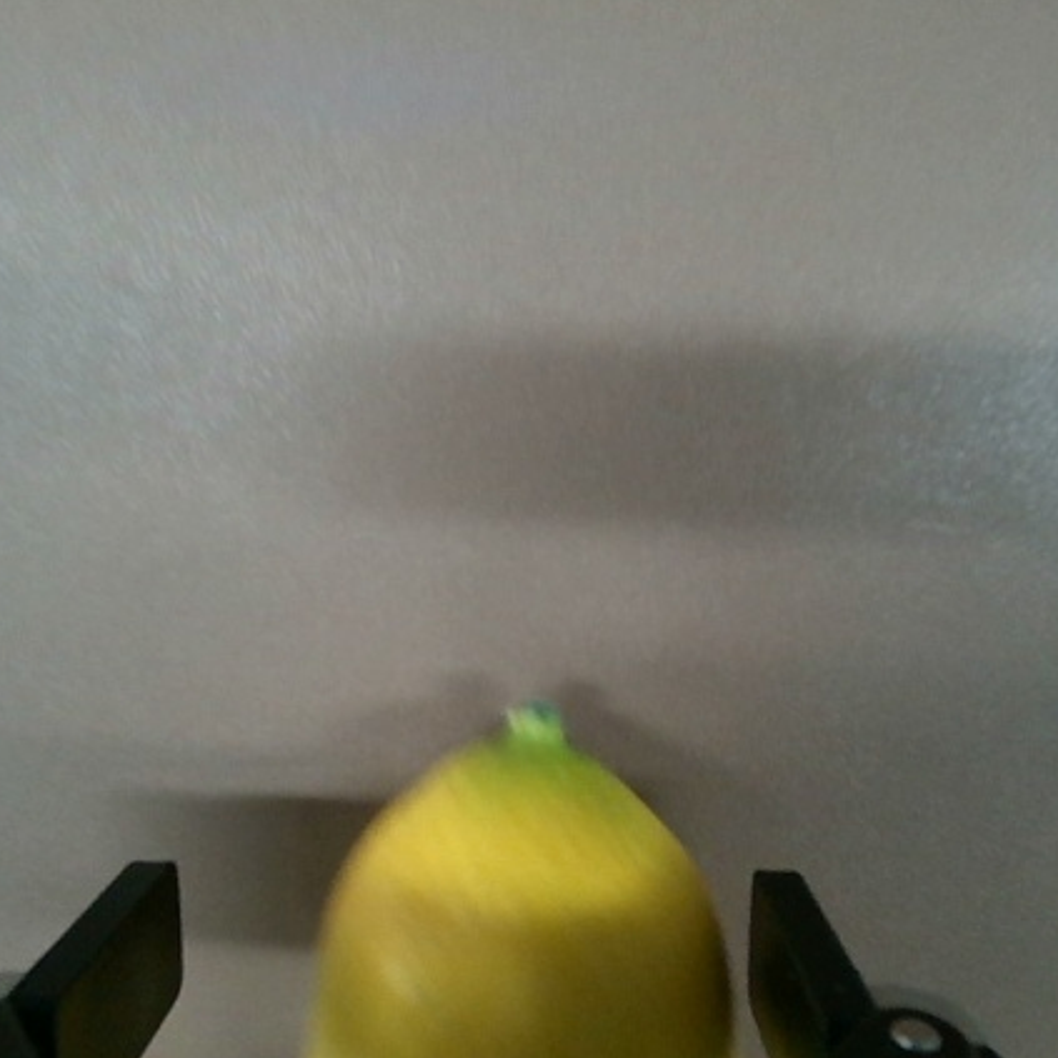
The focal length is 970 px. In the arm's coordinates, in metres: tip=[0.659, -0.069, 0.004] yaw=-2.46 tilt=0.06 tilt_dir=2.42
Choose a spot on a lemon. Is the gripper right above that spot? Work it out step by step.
Lemon: at (523, 954)
Where the gripper would land: (467, 917)
Offset right in the image ≈ 0.010 m
Offset up in the image ≈ 0.016 m (measured in the arm's xy plane; from this camera angle, the point appears below the landing spot)
Image right, in the arm's axes = (cos(yaw), sin(yaw)) = (cos(-2.46), sin(-2.46)) = (-0.777, -0.630)
Image up, in the arm's axes = (-sin(yaw), cos(yaw)) = (0.630, -0.777)
Move = offset right × image right + offset up × image up = 0.010 × (-0.777, -0.630) + 0.016 × (0.630, -0.777) = (0.002, -0.019) m
Goal = tip + move = (0.659, -0.069) + (0.002, -0.019) = (0.661, -0.088) m
Distance to move = √(0.002² + (-0.019)²) = 0.019 m
Lined up (within 0.02 m)? 0.019 < 0.02, so yes
